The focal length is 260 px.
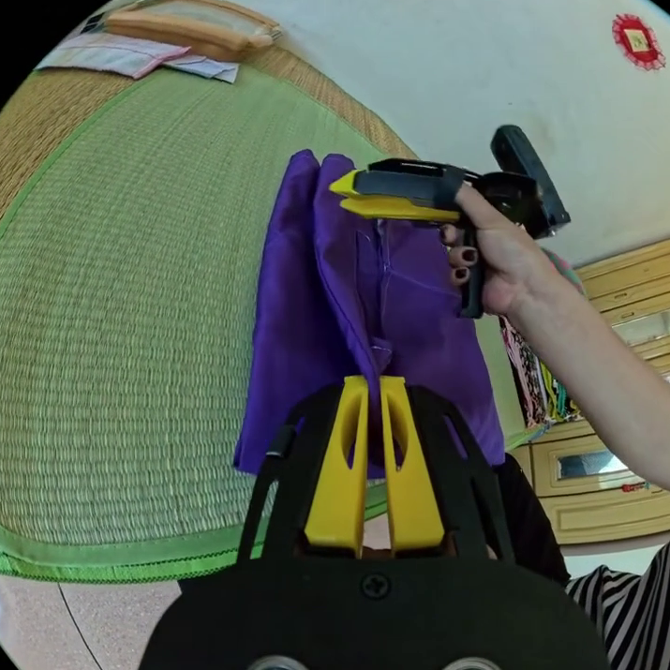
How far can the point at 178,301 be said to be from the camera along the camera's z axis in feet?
0.632

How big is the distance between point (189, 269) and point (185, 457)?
0.150 metres

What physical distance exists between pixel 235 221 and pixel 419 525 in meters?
0.297

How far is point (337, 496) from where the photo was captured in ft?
0.214

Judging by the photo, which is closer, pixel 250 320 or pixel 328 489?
pixel 328 489

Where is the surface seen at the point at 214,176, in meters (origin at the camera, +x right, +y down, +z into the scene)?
(-0.140, -0.184, 0.262)

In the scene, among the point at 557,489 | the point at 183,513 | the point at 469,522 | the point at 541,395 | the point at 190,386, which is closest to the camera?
the point at 469,522

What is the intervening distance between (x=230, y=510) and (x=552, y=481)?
2216 millimetres

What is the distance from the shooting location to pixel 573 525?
1013 mm

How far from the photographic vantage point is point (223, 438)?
172 millimetres

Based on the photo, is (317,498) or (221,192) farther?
(221,192)

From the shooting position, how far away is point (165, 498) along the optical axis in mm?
127

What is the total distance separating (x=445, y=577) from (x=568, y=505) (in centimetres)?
226.9

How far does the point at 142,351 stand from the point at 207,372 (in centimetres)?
5.1

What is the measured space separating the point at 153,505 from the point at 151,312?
133 millimetres

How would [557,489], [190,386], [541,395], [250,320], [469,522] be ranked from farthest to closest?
1. [557,489]
2. [541,395]
3. [250,320]
4. [190,386]
5. [469,522]

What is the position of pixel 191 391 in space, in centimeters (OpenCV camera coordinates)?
(-10.4, 3.6, 17.2)

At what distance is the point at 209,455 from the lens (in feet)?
0.522

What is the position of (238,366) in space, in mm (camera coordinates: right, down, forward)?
(-78, 23, 204)

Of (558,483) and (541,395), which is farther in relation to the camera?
(558,483)

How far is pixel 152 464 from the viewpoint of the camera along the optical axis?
0.436 ft

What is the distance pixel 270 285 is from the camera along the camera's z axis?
218 millimetres

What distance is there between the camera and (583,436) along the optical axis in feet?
3.880
